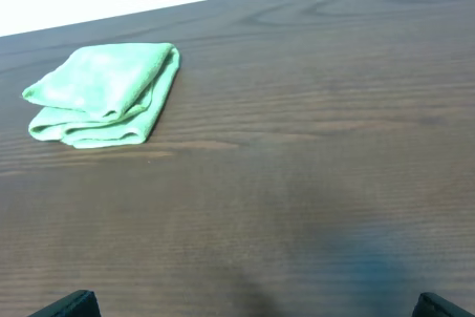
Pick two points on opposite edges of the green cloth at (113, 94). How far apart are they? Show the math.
Physical size ≈ 14.6 cm
Opposite edges: (31, 102), (168, 90)
Size in pixels = sqrt((168 - 31)^2 + (102 - 90)^2) = 138 px
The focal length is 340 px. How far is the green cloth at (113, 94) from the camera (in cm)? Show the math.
Distance = focal length * physical size / size in pixels = 340 * 14.6 / 138 = 36.0 cm
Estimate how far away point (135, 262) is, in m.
0.251
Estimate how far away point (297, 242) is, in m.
0.239
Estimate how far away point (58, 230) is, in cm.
28.3
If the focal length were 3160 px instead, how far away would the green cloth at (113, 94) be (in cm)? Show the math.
Distance = focal length * physical size / size in pixels = 3160 * 14.6 / 138 = 334.3 cm
